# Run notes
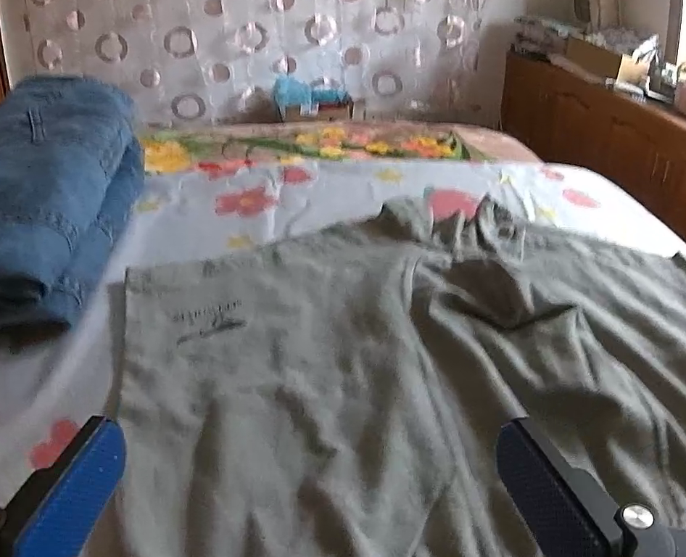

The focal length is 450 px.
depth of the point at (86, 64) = 163 cm
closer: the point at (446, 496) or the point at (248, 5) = the point at (446, 496)
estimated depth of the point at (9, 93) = 30 cm
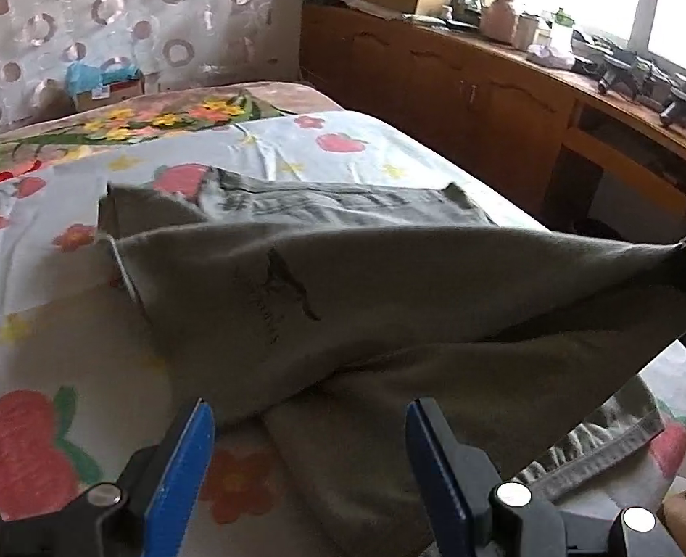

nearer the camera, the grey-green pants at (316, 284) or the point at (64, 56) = the grey-green pants at (316, 284)
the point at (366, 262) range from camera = 20 cm
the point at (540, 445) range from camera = 14 cm
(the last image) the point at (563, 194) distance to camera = 135 cm
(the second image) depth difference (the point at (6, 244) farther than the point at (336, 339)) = 7 cm
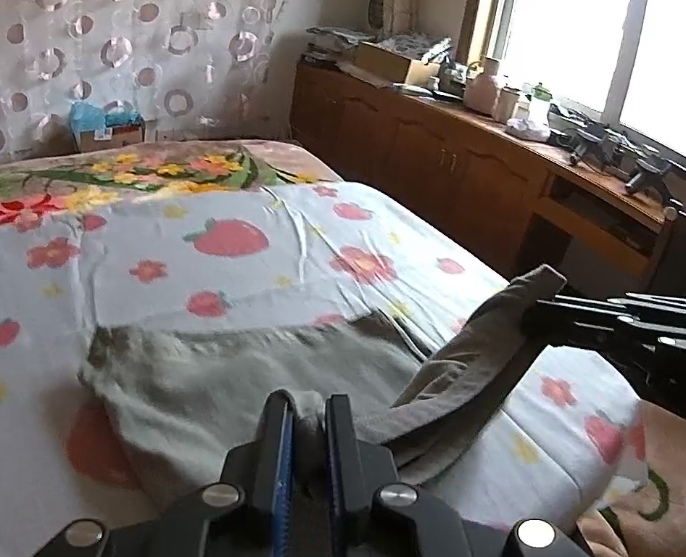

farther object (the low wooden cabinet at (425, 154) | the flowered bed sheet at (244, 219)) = the low wooden cabinet
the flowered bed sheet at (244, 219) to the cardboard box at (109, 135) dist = 157 cm
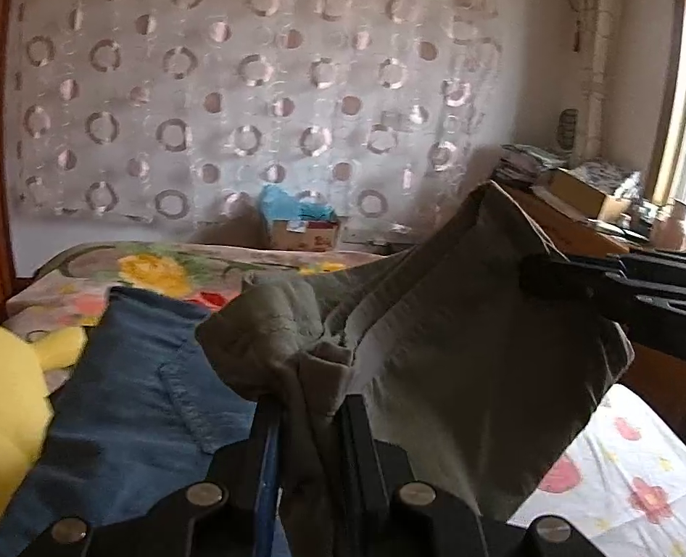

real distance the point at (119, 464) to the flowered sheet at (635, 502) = 46 cm
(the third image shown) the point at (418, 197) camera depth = 177 cm
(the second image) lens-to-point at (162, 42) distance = 169 cm
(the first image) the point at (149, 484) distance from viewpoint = 16 cm
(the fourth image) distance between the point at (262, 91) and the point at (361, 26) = 53 cm
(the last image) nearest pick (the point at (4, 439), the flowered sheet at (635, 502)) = the flowered sheet at (635, 502)
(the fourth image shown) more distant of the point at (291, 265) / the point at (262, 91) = the point at (262, 91)
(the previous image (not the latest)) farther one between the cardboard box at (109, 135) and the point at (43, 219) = the cardboard box at (109, 135)
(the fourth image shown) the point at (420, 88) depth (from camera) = 194 cm
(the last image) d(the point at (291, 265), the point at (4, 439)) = 102 cm
